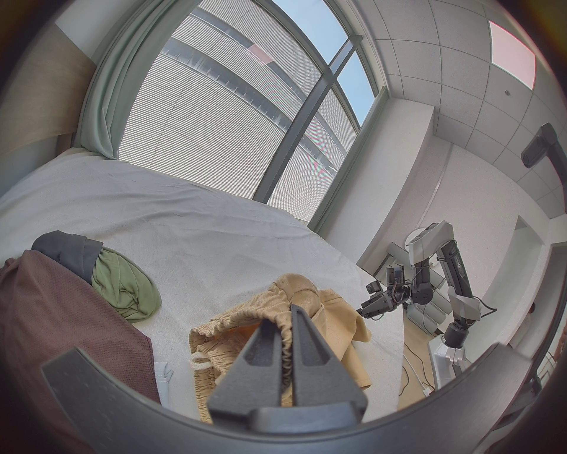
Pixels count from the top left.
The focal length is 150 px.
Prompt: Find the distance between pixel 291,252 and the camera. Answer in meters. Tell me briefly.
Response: 0.73 m or so.

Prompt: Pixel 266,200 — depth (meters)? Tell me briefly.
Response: Roughly 1.56 m.

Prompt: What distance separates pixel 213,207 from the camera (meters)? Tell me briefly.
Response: Around 0.74 m.

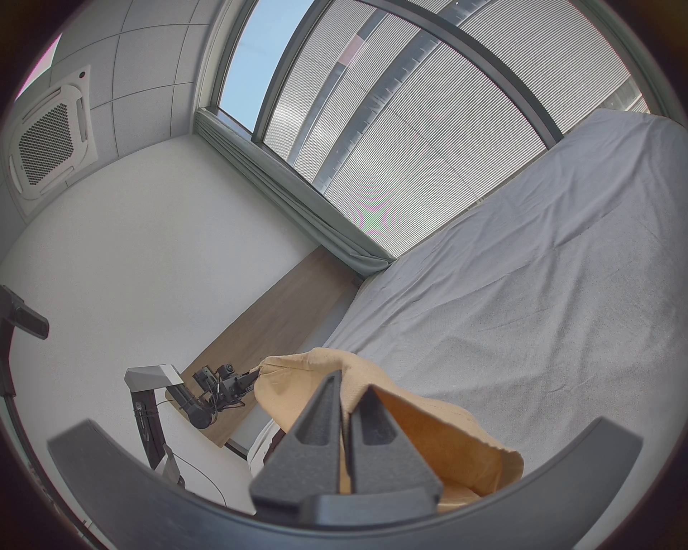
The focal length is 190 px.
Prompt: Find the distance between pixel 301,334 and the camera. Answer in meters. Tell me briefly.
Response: 1.11 m or so.

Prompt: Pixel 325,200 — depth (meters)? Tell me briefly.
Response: Roughly 1.29 m.

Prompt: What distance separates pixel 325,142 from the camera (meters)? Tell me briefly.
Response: Around 1.15 m.

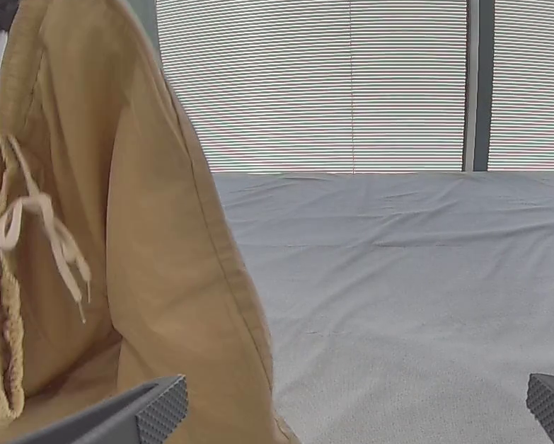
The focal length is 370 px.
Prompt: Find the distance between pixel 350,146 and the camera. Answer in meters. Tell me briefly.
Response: 1.52 m or so.

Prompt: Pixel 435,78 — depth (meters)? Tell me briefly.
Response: Roughly 1.35 m.

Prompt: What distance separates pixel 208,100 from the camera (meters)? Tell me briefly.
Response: Around 1.57 m.

